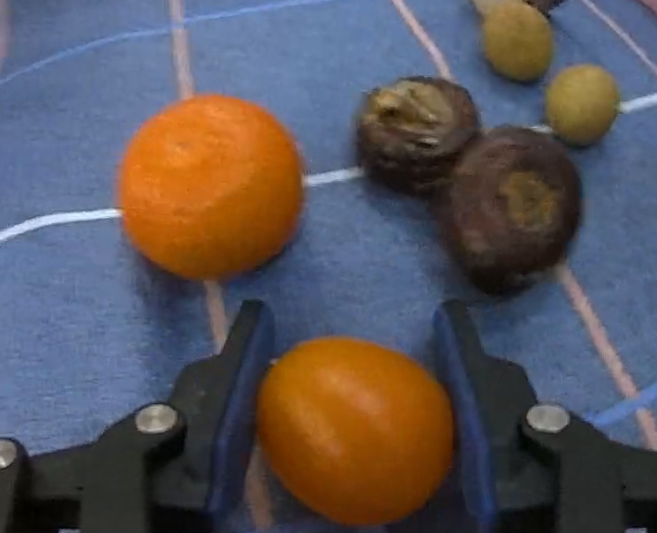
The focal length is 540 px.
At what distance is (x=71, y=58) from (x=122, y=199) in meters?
0.11

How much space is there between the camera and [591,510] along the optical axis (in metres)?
0.06

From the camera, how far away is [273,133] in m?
0.13

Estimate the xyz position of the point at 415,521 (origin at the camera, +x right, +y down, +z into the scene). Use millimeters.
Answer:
(18, 56, 107)

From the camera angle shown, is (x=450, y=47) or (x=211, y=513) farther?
(x=450, y=47)

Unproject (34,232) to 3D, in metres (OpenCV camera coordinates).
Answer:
(-0.088, -0.007, 0.145)

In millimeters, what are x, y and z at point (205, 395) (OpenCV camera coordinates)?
(-21, 23, 91)

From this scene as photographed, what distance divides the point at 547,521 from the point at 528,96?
0.15 metres

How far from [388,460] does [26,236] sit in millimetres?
122

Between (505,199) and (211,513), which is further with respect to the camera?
(505,199)

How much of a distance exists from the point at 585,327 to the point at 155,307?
11.0 centimetres

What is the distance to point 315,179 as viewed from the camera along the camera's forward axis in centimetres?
15.6

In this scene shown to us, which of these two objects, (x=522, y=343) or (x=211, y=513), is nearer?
(x=211, y=513)

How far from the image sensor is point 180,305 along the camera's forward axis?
0.442 feet

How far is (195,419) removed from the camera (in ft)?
0.28

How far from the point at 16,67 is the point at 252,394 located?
0.19 m

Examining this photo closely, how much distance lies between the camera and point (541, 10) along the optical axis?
0.18m

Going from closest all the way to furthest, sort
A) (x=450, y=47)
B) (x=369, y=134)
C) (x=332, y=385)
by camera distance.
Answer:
1. (x=332, y=385)
2. (x=369, y=134)
3. (x=450, y=47)

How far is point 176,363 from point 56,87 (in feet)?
0.41

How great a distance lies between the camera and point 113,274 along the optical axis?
138mm

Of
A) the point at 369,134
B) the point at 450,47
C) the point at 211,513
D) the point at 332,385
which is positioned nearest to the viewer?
the point at 211,513

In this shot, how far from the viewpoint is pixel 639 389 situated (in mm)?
117

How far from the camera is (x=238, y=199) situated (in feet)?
0.39
